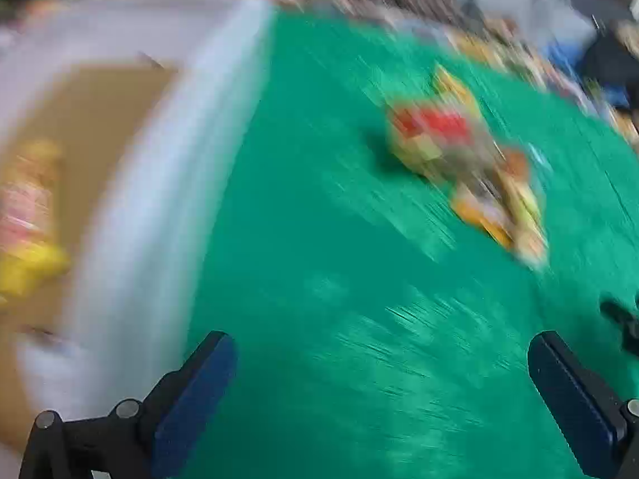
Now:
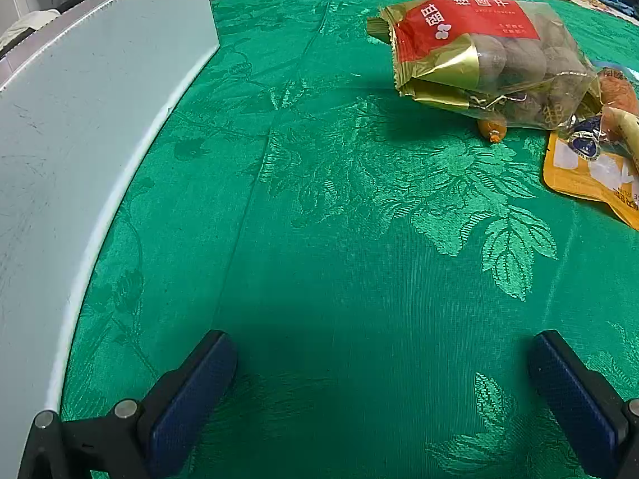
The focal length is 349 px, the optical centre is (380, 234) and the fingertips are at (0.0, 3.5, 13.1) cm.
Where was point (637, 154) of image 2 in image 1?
[509, 203]
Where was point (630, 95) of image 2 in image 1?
[523, 166]
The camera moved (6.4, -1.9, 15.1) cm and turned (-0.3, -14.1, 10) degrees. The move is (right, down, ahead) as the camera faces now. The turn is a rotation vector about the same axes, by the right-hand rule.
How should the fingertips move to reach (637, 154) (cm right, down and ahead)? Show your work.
In image 1: (509, 203)
Lens distortion: too large to triangulate
Estimated depth: about 15.0 cm
Right of the camera: about 14.3 cm
Down from the camera: about -4.4 cm
From the fingertips = (right, down, depth) - fingertips = (14.3, -4.4, 15.0) - (0.0, 3.5, 13.1) = (14.3, -7.9, 1.9) cm
Between the fingers? no
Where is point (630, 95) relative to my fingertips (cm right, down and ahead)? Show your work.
In image 1: (523, 166)
Lens distortion: too large to triangulate
Estimated depth: about 19.6 cm
Right of the camera: about 18.8 cm
Down from the camera: about -10.5 cm
From the fingertips = (right, down, depth) - fingertips = (18.8, -10.5, 19.6) - (0.0, 3.5, 13.1) = (18.8, -14.0, 6.5) cm
Between the fingers? no
